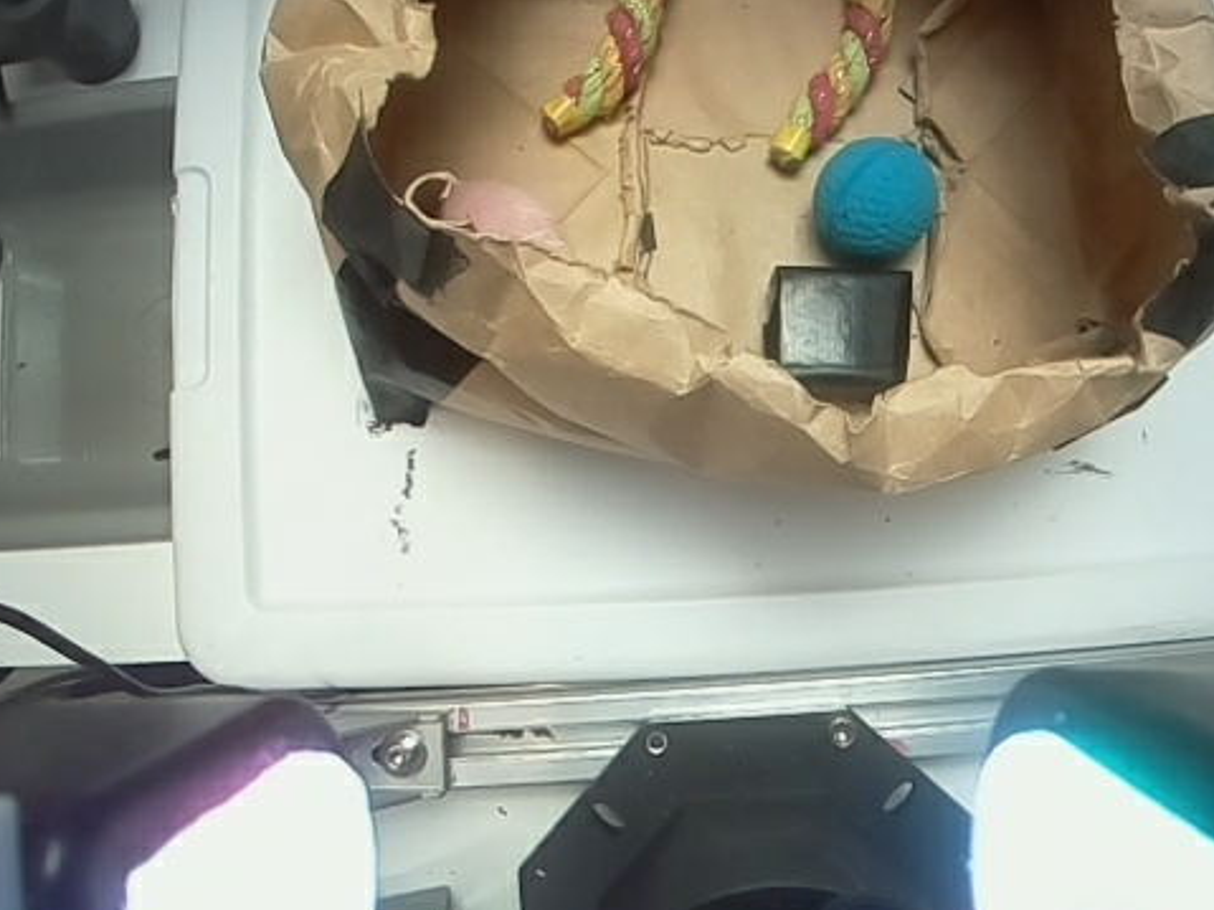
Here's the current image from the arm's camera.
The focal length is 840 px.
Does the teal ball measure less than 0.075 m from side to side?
yep
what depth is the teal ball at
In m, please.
0.26 m
